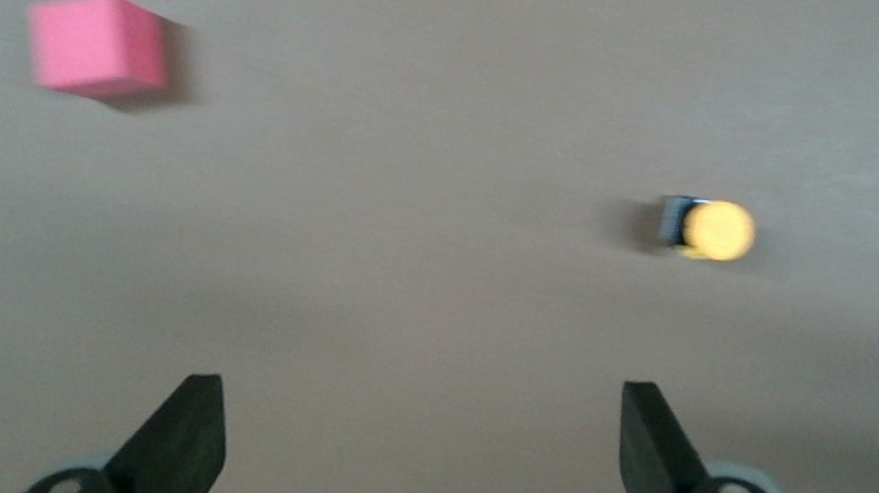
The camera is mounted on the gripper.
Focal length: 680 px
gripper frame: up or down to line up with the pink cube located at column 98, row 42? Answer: up
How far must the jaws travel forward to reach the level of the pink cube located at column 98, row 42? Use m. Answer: 0.313
